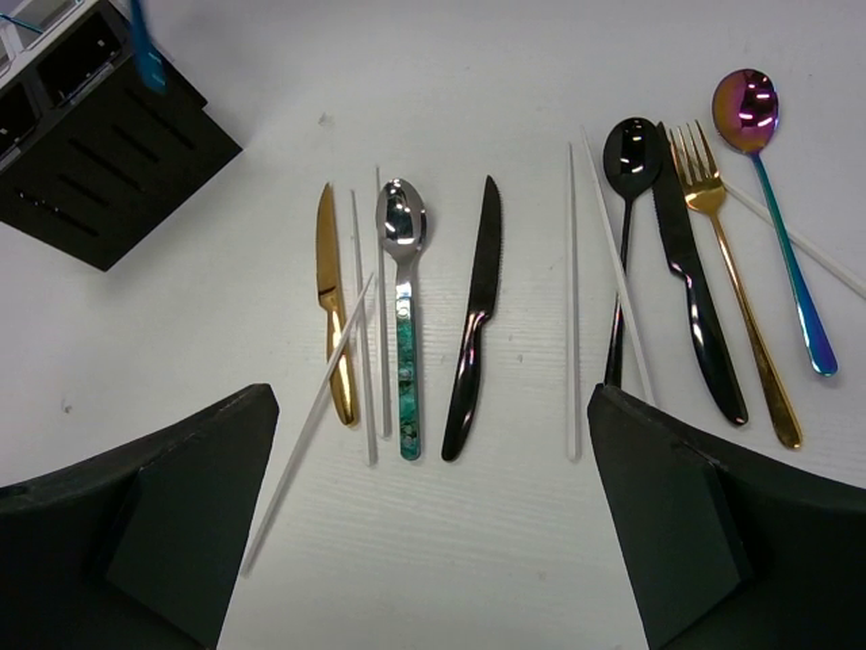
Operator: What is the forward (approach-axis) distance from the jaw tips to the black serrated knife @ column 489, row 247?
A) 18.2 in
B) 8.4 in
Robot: B) 8.4 in
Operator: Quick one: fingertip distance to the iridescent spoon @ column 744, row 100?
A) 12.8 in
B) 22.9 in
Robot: A) 12.8 in
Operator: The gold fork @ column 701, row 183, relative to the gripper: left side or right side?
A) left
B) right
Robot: B) right
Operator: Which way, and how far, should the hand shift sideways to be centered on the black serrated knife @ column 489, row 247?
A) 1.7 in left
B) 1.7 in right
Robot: B) 1.7 in right
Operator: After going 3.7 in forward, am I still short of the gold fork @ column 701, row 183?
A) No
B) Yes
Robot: B) Yes
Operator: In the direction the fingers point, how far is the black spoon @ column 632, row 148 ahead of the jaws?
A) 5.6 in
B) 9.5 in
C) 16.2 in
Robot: B) 9.5 in
